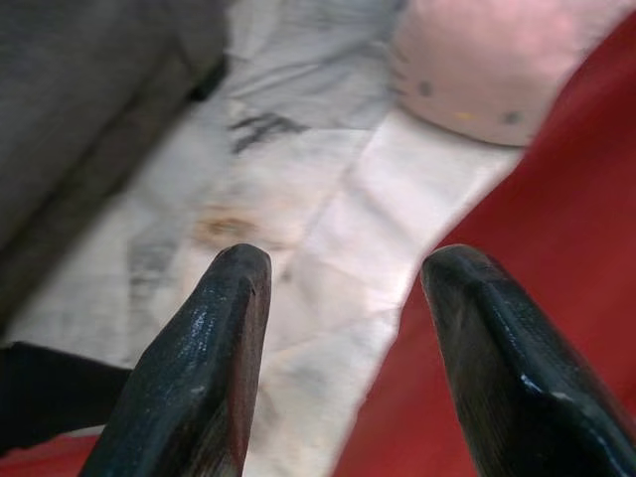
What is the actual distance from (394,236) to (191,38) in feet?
2.055

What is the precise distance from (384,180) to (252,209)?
11.97 inches

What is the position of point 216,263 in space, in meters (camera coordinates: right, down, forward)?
(-0.022, 0.006, 0.085)

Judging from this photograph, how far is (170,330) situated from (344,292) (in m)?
0.780

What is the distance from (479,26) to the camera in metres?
0.745

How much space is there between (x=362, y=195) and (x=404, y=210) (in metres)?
0.101

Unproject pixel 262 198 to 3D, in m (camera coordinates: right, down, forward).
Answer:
(-0.133, -0.089, 0.937)

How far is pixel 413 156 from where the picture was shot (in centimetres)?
94.0

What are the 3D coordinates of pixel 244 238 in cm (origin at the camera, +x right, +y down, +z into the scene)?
(-16.7, 0.2, 89.9)

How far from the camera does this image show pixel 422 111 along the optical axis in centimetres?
93.4

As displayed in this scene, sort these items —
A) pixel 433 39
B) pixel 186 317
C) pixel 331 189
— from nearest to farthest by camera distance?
1. pixel 186 317
2. pixel 433 39
3. pixel 331 189

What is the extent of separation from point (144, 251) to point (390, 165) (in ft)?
1.918

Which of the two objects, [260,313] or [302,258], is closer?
[260,313]

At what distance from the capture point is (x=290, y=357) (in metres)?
0.792

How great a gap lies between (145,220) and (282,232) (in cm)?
32.1

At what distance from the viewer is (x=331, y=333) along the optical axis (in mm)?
804

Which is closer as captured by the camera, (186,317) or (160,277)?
(186,317)

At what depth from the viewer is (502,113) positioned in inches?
33.07

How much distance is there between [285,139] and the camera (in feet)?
3.278

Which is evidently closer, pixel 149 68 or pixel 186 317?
pixel 186 317

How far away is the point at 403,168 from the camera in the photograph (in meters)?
0.931

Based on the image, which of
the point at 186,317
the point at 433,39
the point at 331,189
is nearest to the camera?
the point at 186,317

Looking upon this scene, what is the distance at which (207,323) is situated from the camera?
6.4 cm
